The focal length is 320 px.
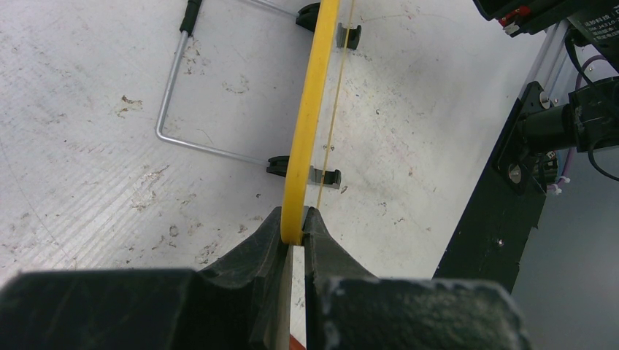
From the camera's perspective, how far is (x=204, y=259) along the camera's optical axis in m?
0.259

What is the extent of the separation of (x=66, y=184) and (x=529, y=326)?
56.4 cm

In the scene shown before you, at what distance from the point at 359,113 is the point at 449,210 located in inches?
6.70

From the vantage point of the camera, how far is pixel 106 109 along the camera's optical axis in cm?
23.9

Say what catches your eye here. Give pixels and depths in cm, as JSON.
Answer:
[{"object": "small yellow-rimmed glossy whiteboard", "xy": [310, 109], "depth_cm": 8.8}]

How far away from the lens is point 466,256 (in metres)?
0.396

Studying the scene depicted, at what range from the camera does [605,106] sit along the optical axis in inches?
14.43

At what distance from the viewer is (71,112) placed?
229mm

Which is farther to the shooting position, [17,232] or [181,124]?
[181,124]

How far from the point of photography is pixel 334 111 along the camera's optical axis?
13.11 inches

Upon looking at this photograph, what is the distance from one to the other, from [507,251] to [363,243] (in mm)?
244

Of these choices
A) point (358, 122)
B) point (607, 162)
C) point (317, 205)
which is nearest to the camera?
point (317, 205)

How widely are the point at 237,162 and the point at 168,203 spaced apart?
66 mm

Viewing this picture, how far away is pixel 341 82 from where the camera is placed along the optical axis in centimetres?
34.2

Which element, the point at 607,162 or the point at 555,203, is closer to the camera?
the point at 555,203

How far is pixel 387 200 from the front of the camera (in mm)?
352

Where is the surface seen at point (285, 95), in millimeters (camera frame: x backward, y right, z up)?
(-309, -22, 82)

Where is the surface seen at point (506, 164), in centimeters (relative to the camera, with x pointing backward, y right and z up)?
(-44.8, 28.4, 2.1)
